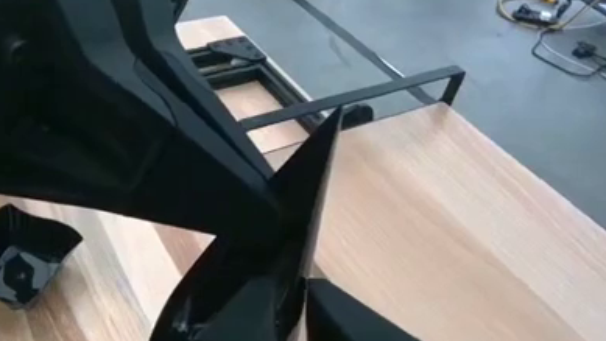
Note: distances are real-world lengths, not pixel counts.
**Question:** Compute the norm of the vector from the spot at [376, 206] to the spot at [324, 13].
**Answer:** Close to 248.2cm.

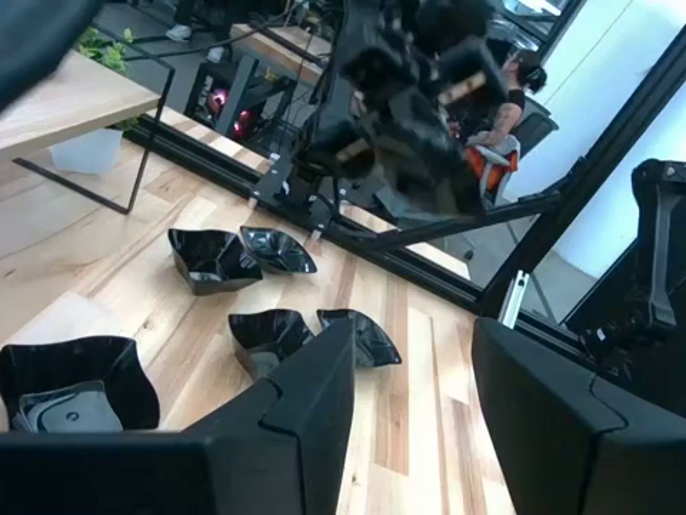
**Question:** Compute the norm of the vector from the spot at [468, 278] to the spot at [217, 86].
**Answer:** Close to 215.4cm.

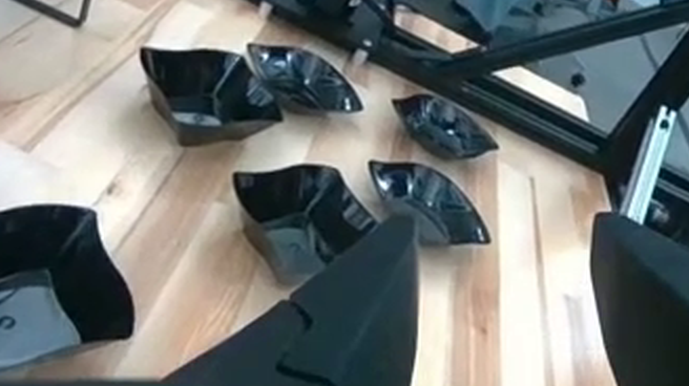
**Question:** Compute the norm of the vector from the spot at [679, 328] to the spot at [13, 342].
**Answer:** Close to 33.9cm.

